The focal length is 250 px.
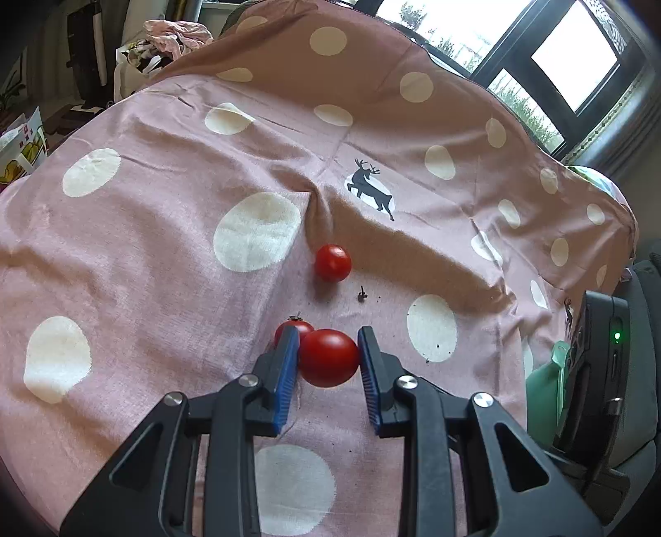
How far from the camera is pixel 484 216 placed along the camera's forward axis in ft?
1.262

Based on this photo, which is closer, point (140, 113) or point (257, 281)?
point (257, 281)

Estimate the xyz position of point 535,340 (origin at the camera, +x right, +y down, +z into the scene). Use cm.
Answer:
(32.7, 11.2, 29.8)

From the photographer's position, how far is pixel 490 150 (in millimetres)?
407

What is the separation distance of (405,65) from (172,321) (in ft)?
1.722

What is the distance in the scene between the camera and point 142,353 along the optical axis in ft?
0.389

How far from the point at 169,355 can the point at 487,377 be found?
0.280 m

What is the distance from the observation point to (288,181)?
21.3 centimetres

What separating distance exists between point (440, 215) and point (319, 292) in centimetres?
23.2

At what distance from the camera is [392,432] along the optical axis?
0.067m

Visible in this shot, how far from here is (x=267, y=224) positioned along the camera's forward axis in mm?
181

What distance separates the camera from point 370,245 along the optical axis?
225 mm

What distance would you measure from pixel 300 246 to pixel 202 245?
7.7cm

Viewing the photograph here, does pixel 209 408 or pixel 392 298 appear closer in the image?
pixel 209 408

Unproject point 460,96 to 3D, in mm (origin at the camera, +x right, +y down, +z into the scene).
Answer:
(260, -350, 372)

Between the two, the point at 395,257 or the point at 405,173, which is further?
the point at 405,173

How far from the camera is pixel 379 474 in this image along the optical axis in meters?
0.137

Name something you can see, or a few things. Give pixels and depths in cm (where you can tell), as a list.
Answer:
- green basin (552, 372)
- loose stem (362, 294): 21.3 cm
- pink dotted cloth (165, 256): 15.4 cm
- stemmed tomato (304, 326)
